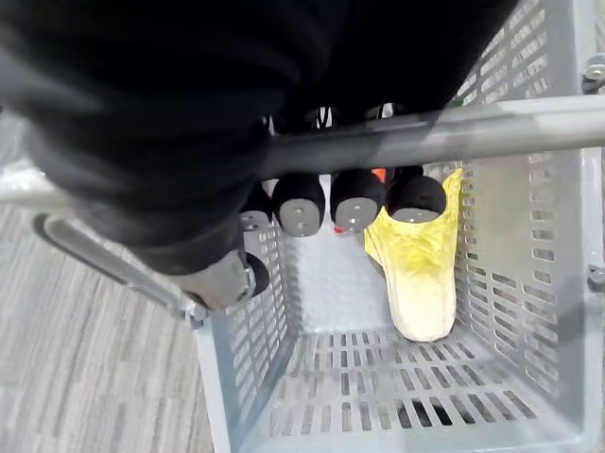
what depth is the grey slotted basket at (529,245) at 20.7 centimetres
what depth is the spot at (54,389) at 83.7 centimetres
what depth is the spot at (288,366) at 28.7 centimetres
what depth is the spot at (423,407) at 22.0 centimetres
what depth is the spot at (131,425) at 73.8 centimetres
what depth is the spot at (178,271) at 7.5 centimetres
